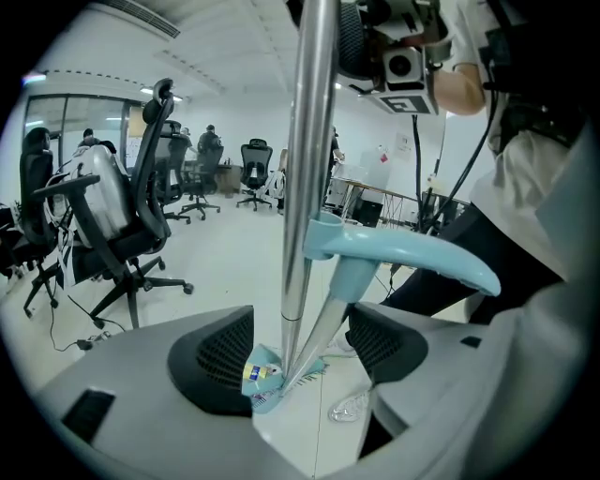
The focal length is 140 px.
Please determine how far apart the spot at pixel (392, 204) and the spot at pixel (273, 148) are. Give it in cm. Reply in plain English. Straight line: 320 centimeters.
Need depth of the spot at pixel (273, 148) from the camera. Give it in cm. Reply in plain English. 305 centimeters from the camera.
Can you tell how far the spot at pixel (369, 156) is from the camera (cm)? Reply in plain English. I'd estimate 278 centimeters.
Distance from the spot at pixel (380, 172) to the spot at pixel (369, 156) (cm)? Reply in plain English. About 45 centimeters.
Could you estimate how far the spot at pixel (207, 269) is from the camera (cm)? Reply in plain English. Around 93 centimeters.
